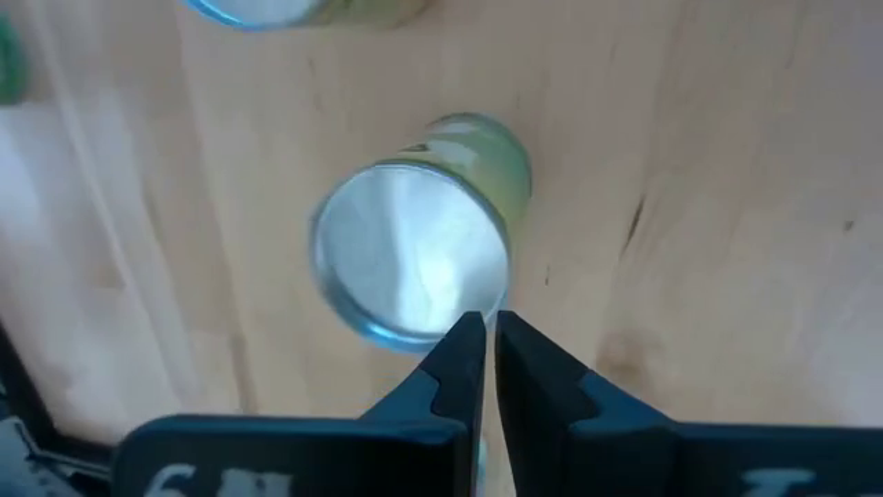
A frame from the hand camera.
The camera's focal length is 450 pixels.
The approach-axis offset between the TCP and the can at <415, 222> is 32 mm.
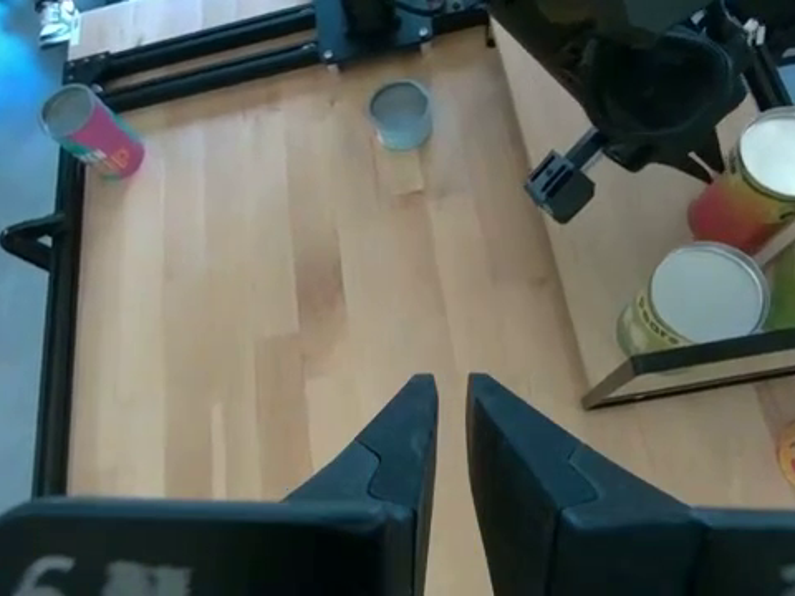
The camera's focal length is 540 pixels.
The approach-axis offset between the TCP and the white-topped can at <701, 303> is 211 mm.
